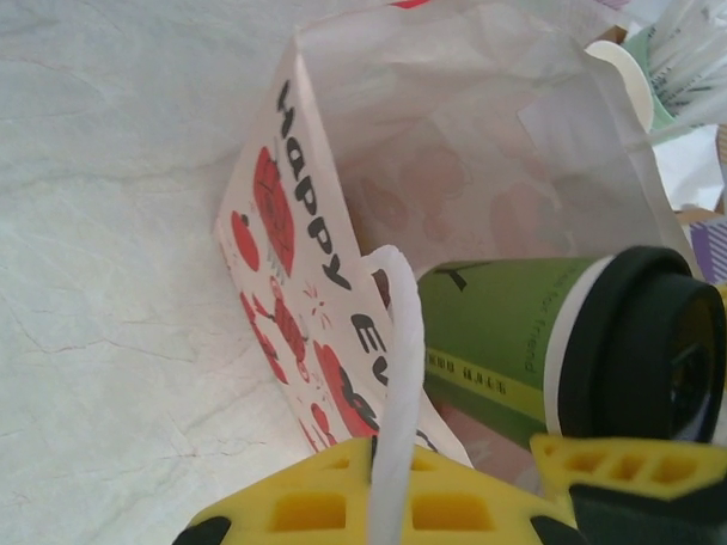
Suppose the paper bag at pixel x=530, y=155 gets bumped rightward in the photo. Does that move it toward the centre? No
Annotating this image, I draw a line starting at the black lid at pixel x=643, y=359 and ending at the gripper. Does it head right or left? Left
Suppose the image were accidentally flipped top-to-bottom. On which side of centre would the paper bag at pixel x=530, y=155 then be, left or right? Right
